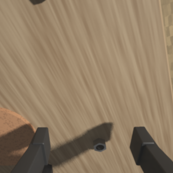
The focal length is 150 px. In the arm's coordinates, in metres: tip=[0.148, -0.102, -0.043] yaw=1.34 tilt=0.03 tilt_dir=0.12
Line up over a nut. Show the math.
Nut: pixel (99, 147)
Going straight down, the gripper lands at: (88, 122)
Error right in the image ~ 0.013 m
Error up in the image ~ -0.034 m
Image right, in the arm's axes = (cos(yaw), sin(yaw)) = (cos(1.34), sin(1.34)) = (0.229, 0.973)
Image up, in the arm's axes = (-sin(yaw), cos(yaw)) = (-0.973, 0.229)
Move = error right * image right + error up * image up = 0.013 * (0.229, 0.973) + (-0.034) * (-0.973, 0.229) = (0.036, 0.005) m
Goal = tip + move = (0.148, -0.102) + (0.036, 0.005) = (0.184, -0.097) m
Distance to move = sqrt(0.036**2 + 0.005**2) = 0.036 m
Lined up before the move (within 0.02 m)? 0.036 >= 0.02, so no
